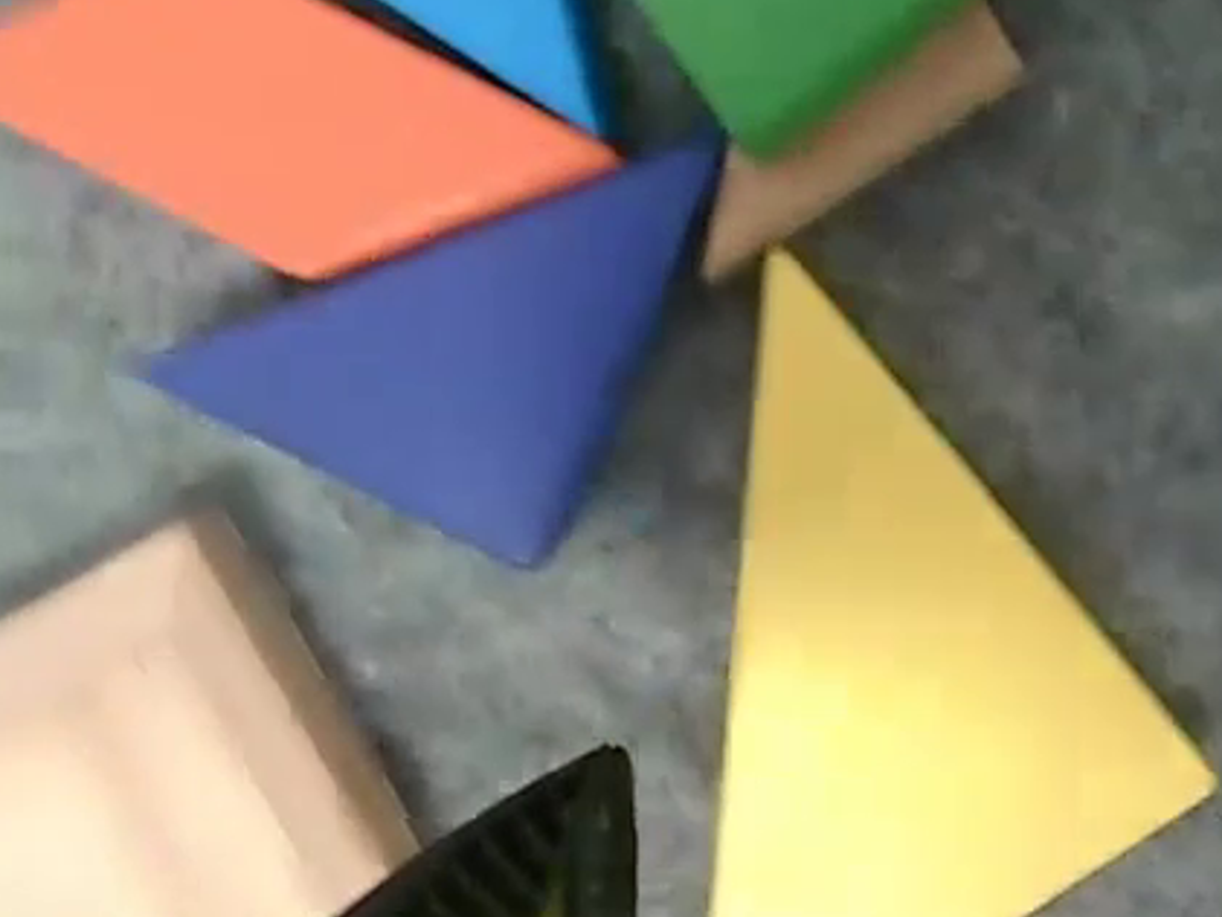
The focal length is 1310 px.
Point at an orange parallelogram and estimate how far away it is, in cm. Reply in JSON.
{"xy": [259, 108], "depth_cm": 12.9}
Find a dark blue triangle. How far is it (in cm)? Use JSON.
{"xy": [480, 358], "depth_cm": 13.1}
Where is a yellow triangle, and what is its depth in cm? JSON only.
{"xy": [898, 706], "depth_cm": 13.0}
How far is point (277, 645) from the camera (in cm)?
14.6
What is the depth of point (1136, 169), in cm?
12.5
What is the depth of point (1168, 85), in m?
0.12
